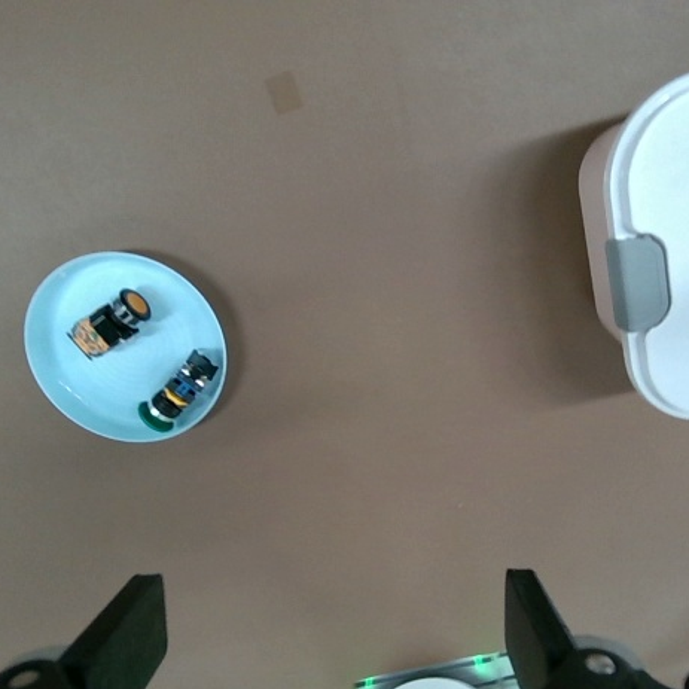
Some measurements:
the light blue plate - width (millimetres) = 186
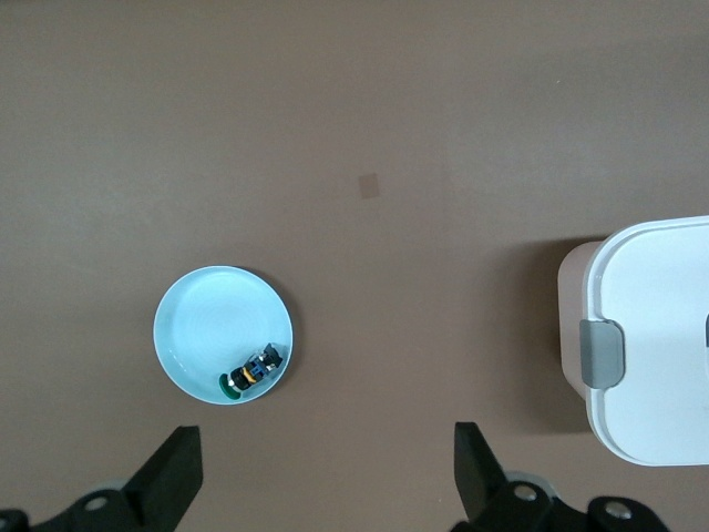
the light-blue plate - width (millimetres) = 186
